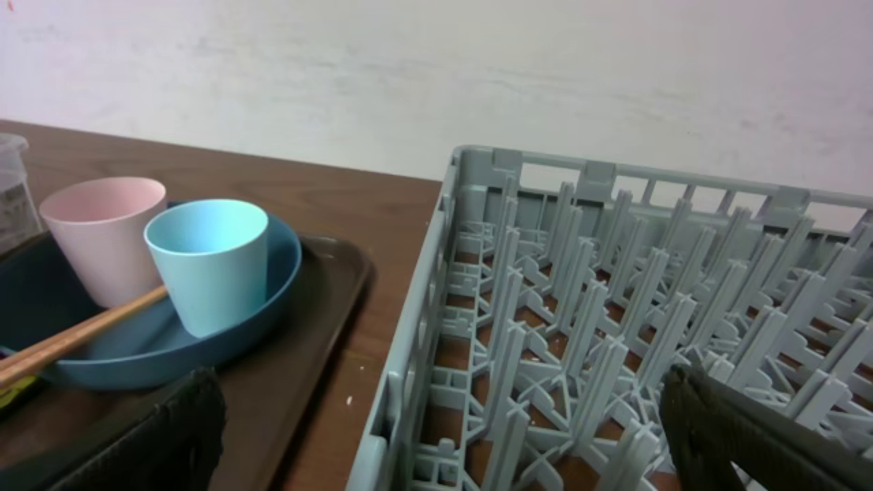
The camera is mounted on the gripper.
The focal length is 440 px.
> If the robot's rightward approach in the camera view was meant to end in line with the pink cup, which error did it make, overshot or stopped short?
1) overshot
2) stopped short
1) overshot
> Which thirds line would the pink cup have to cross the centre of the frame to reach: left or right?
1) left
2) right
2) right
